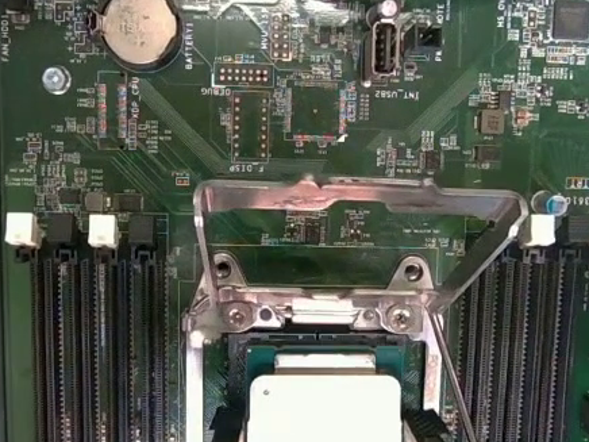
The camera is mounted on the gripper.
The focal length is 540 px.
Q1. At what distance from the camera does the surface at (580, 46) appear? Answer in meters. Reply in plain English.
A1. The depth of the surface at (580, 46) is 0.158 meters.

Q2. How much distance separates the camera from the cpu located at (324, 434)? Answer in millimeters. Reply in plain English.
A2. Relative to the camera, the cpu located at (324, 434) sits at a depth of 144 millimeters.

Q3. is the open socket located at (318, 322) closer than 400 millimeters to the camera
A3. Yes

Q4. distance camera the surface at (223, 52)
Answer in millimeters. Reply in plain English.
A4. The surface at (223, 52) has a depth from the camera of 151 millimeters.

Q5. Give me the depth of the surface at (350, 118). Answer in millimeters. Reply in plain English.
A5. The depth of the surface at (350, 118) is 155 millimeters.

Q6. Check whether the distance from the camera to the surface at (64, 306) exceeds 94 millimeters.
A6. Yes

